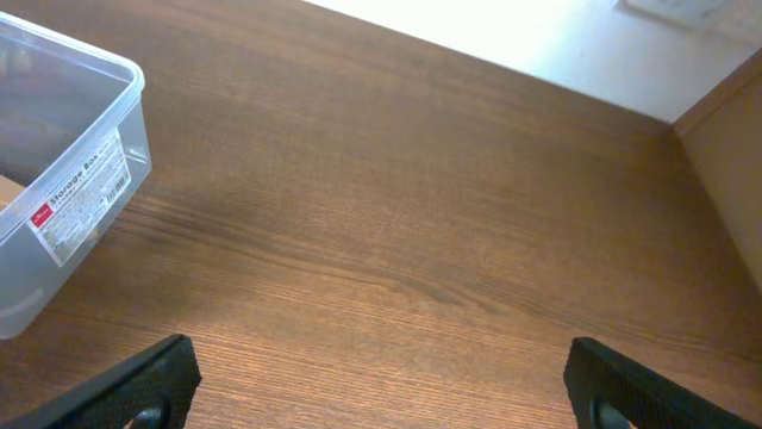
The horizontal offset in the image from the tool tip to the white label at 82,196 is 18.8cm left.
The remaining forward travel before the fingers are even with the white label at 82,196 is 15.3cm.
